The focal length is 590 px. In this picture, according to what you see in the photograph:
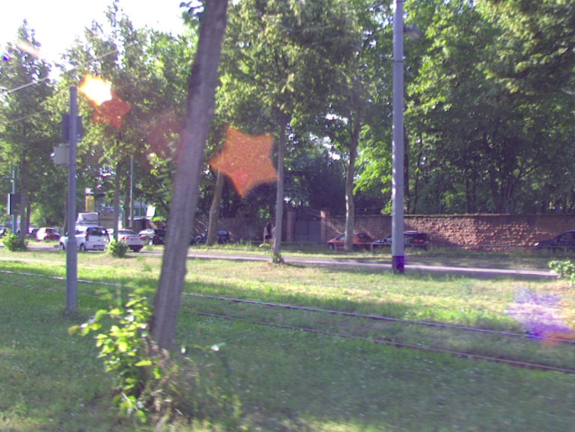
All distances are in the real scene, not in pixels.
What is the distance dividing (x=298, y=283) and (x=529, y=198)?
34663mm

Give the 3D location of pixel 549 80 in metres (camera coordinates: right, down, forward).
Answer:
(5.70, -2.85, 12.63)

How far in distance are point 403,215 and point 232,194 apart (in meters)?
46.2

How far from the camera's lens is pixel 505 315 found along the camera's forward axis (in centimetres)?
870

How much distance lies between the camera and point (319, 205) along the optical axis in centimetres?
6189

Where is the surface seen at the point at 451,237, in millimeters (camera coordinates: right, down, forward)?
(11260, 1409, 40297)

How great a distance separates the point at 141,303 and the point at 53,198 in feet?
174

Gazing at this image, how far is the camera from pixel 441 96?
2279 centimetres

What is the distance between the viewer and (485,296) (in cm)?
1181

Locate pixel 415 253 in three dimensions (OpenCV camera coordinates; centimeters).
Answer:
(651, 186, 2988)

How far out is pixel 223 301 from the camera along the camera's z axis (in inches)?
450

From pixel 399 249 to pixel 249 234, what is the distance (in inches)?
1618

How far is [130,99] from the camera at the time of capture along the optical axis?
24129mm

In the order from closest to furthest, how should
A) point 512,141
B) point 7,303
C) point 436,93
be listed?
point 7,303, point 436,93, point 512,141

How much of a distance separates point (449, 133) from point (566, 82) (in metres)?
21.9

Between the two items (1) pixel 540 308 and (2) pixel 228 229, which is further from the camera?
(2) pixel 228 229

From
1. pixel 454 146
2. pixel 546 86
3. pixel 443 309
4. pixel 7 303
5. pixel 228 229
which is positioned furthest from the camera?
pixel 228 229

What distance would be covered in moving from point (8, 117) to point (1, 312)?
26629 millimetres

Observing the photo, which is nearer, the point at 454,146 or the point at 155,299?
the point at 155,299

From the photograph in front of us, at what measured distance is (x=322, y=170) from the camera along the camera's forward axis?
208 ft

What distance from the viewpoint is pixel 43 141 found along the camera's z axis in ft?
101

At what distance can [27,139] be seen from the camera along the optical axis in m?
31.7

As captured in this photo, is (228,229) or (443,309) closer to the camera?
(443,309)
